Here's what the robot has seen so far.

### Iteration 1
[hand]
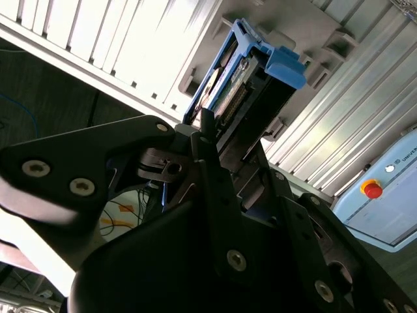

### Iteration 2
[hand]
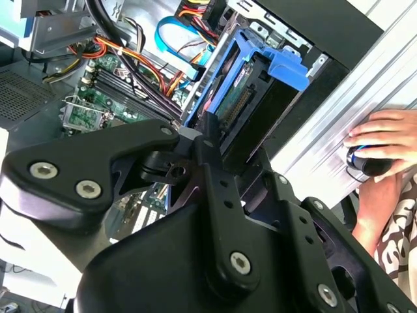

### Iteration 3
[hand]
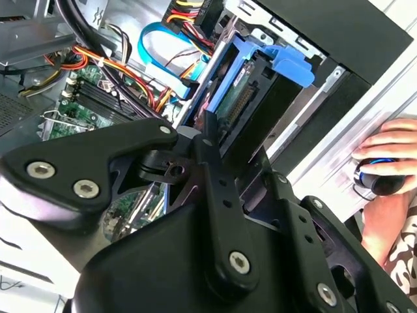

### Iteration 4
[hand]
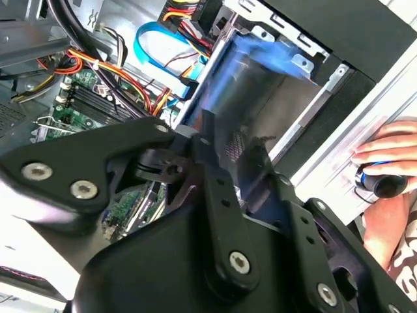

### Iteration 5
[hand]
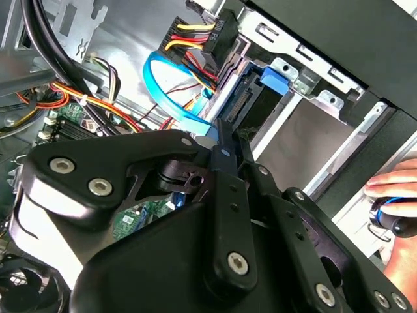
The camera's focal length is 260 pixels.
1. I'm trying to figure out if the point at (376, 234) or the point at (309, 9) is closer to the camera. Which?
the point at (309, 9)
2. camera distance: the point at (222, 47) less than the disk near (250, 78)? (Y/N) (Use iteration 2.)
N
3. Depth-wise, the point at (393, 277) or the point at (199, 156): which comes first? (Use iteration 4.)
the point at (199, 156)
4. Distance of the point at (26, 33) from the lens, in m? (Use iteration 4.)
0.222 meters
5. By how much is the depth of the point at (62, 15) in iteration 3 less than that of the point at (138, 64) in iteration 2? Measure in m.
0.115 meters
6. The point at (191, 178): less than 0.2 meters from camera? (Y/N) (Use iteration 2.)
Y
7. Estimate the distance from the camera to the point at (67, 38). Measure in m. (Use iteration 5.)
0.231 meters
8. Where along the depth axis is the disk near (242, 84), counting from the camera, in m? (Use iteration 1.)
0.131 meters
